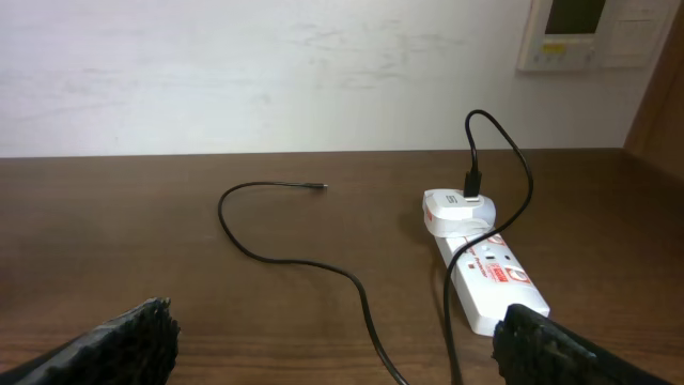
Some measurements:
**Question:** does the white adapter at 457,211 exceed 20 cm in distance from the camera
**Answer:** Yes.

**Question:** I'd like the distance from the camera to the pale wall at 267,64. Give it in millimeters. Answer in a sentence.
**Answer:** Seen from the camera, the pale wall at 267,64 lies at a depth of 554 mm.

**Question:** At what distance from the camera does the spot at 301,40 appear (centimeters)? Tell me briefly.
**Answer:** The depth of the spot at 301,40 is 53.8 cm.

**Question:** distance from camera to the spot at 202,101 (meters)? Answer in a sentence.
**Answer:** The spot at 202,101 appears at a camera distance of 0.577 m.

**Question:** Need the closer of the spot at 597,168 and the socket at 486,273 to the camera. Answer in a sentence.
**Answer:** Comparing how far the spot at 597,168 and the socket at 486,273 are from the camera, the nearer is the socket at 486,273.

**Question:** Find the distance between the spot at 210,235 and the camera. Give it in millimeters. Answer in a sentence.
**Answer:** The z-distance from the camera to the spot at 210,235 is 412 mm.

